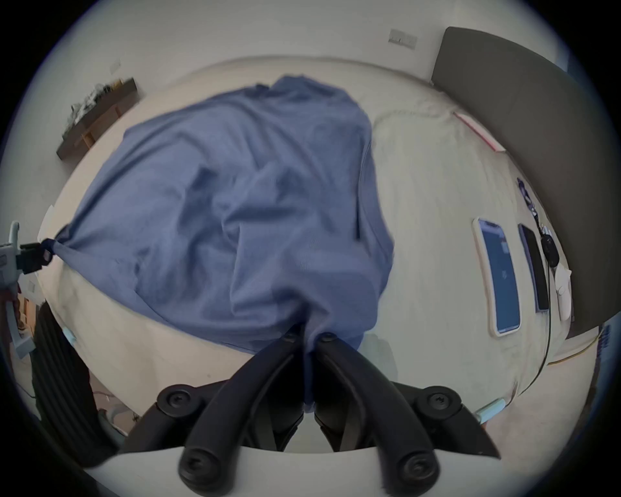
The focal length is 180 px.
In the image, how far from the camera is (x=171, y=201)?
0.164 meters

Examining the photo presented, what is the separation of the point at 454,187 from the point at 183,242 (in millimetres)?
346

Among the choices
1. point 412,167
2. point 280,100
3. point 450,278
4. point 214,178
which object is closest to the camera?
point 450,278

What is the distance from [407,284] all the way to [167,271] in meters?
0.216

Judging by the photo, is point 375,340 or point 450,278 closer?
point 375,340

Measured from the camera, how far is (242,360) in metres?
0.119

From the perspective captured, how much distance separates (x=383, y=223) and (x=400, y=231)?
21mm

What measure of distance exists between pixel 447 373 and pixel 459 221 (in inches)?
7.00

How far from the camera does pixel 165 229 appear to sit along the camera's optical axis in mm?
149

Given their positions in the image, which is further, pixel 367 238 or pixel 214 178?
pixel 214 178

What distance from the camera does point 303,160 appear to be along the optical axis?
19.1 cm

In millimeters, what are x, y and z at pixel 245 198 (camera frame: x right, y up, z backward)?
(-59, 46, -158)

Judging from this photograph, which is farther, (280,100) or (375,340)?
(280,100)

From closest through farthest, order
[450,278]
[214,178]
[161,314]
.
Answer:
[161,314] → [450,278] → [214,178]

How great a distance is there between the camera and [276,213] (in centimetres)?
15.8

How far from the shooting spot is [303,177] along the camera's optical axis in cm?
18.0

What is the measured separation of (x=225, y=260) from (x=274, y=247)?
0.044 metres

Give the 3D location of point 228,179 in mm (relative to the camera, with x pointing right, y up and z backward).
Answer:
(-90, 76, -179)

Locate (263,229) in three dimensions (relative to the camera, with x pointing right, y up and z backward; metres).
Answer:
(-0.039, 0.016, -0.148)

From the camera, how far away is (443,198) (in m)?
0.195

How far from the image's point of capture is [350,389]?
5.4 centimetres

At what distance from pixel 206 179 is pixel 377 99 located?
1.437 feet

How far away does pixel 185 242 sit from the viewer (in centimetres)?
14.3
